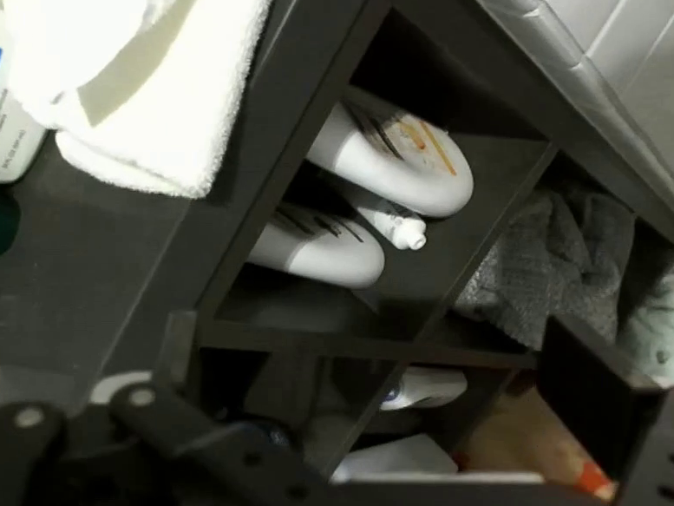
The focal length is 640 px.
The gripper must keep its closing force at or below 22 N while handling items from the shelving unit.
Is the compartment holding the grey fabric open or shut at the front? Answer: The compartment is open at the front.
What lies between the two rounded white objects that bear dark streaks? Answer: A white tube with a small round cap lies between them.
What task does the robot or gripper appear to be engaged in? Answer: It appears to be handling or arranging items stored in a dark shelving unit, although the exact task is not certain.
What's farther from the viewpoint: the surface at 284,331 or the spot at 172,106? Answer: The surface at 284,331
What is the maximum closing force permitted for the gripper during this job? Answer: The maximum permitted closing force is 22 N.
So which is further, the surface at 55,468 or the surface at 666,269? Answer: The surface at 666,269
